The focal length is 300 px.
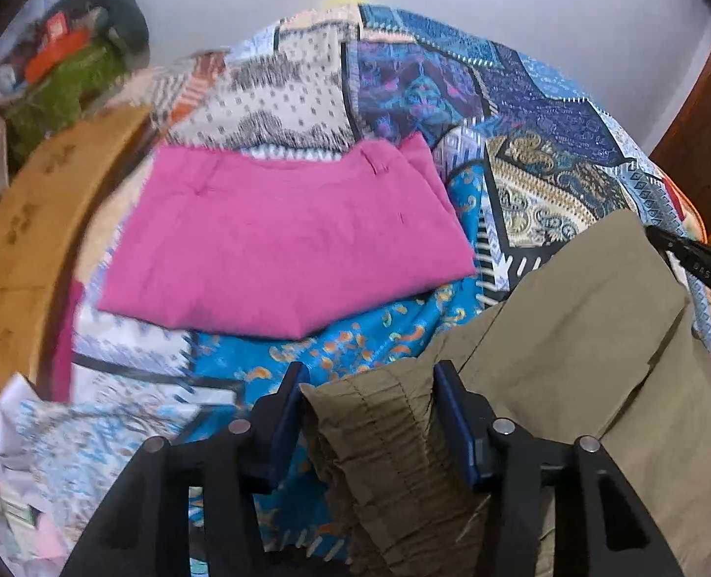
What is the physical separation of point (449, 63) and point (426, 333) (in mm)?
410

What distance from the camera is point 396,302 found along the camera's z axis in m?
0.164

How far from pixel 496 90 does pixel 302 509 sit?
522 mm

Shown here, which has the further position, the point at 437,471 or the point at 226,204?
the point at 226,204

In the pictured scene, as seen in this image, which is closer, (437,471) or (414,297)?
(437,471)

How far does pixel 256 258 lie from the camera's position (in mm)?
185

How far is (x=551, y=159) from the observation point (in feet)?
0.585

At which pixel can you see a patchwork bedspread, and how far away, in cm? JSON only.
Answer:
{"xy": [419, 75], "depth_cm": 30.9}

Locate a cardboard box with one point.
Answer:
[36, 222]

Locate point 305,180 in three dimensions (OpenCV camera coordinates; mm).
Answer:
(-41, -89, 235)

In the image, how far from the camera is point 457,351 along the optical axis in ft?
0.399

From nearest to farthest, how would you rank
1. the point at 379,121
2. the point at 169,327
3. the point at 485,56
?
the point at 169,327 < the point at 379,121 < the point at 485,56

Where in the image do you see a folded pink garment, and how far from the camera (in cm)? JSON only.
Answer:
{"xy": [291, 242], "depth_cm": 19.4}

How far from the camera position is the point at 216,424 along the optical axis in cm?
13.2

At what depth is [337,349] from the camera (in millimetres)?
150

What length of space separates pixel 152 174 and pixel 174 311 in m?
0.148

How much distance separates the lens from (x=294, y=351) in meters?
0.165

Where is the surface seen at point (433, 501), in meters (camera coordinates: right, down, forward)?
(0.027, 0.077, 0.086)

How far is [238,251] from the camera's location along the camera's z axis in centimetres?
18.6
